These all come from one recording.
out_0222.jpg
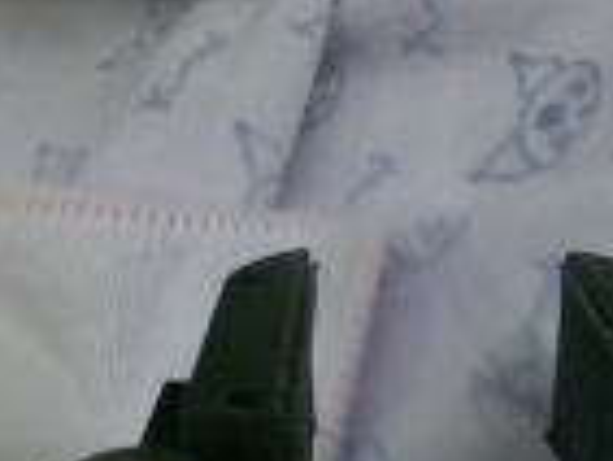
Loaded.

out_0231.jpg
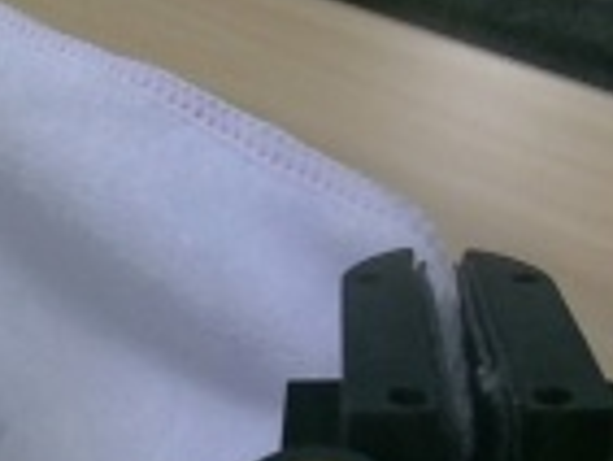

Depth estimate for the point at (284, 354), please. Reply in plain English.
The depth is 12.7 centimetres.
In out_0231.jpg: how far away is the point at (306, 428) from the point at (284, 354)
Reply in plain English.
Estimated: 4.2 centimetres.
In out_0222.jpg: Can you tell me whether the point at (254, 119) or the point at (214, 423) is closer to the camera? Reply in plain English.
That would be the point at (214, 423).
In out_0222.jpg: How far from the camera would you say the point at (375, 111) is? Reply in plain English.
The depth is 21.2 centimetres.
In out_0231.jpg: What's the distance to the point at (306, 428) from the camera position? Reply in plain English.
8.5 centimetres or so.
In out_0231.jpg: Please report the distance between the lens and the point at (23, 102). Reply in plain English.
Depth: 16.6 centimetres.
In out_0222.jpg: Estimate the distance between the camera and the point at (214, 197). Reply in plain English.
Maybe 20.2 centimetres.
